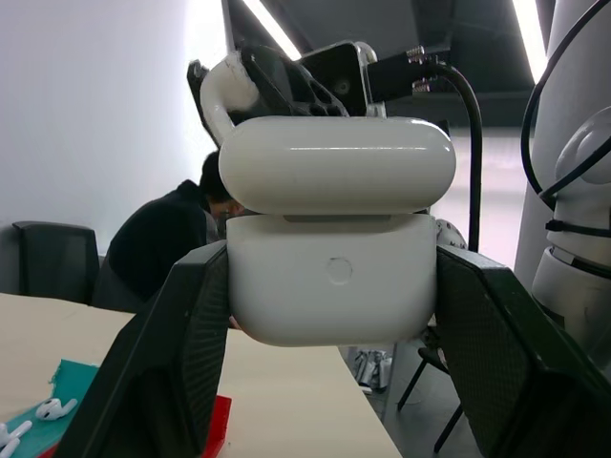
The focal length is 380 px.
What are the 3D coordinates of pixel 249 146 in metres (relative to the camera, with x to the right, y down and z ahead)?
(-0.012, -0.018, 0.079)

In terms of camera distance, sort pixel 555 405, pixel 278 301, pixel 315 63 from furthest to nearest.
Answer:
pixel 315 63
pixel 278 301
pixel 555 405

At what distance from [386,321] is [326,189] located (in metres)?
0.033

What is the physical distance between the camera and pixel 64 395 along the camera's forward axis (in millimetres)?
314

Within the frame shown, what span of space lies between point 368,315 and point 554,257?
24.6cm

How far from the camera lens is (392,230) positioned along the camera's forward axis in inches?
3.46

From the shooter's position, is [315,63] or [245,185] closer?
[245,185]

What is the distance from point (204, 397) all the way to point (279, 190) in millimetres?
43

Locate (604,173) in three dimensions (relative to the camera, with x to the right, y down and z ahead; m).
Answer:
(0.191, -0.037, 0.236)

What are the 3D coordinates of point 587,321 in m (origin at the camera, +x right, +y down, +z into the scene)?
(0.190, 0.061, 0.250)

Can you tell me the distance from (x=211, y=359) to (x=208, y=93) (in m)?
0.083

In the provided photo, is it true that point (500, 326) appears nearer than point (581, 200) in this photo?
Yes

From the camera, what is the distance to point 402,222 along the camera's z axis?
0.290 ft

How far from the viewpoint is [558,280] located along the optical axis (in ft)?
0.862

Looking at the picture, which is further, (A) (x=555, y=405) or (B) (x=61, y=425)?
(B) (x=61, y=425)

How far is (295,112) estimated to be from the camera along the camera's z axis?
0.423ft

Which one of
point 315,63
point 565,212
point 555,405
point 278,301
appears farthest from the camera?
point 565,212

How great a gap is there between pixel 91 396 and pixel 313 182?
0.055 m

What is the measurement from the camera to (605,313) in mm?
243

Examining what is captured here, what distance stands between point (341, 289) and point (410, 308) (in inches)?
0.64

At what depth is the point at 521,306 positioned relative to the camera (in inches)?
2.55

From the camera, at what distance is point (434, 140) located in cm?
8.0

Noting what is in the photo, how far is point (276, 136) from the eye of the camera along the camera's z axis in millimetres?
80
